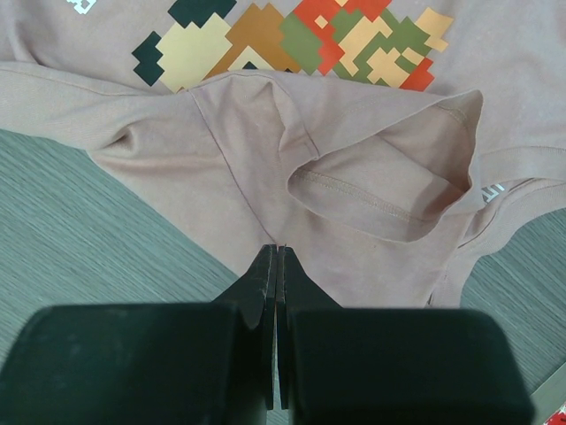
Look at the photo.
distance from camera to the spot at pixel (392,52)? 0.229 m
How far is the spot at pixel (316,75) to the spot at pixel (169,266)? 0.160 m
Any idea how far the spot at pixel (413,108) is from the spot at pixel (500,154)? 0.087 m
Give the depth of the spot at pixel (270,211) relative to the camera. 0.222 m
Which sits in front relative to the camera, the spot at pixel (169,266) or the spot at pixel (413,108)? the spot at pixel (413,108)
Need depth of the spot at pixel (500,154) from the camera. 0.237 m
